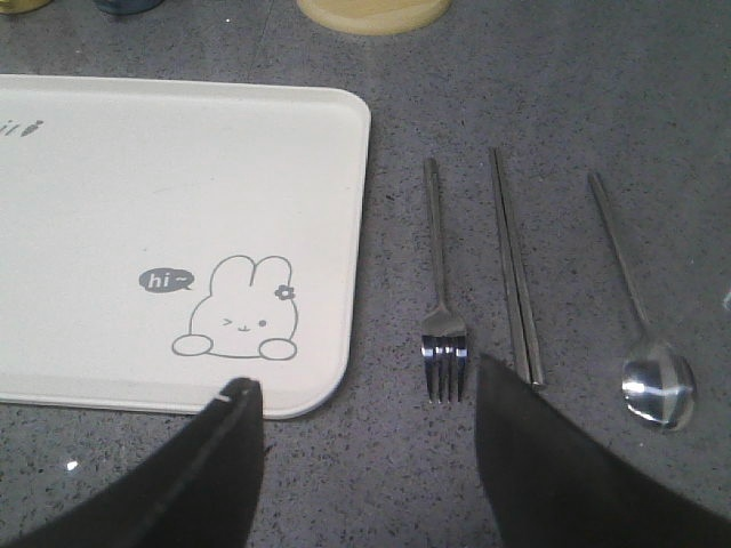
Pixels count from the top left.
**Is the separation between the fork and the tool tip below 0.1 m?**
No

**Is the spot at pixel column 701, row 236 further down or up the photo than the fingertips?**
Up

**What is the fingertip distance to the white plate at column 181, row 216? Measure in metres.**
About 0.282 m

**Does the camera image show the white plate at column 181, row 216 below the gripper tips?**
No

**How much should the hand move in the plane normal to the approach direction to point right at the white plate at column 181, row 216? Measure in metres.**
0.122 m to the left and 0.030 m down

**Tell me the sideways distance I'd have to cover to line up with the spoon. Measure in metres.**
0.146 m to the right

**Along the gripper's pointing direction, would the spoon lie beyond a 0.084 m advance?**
Yes

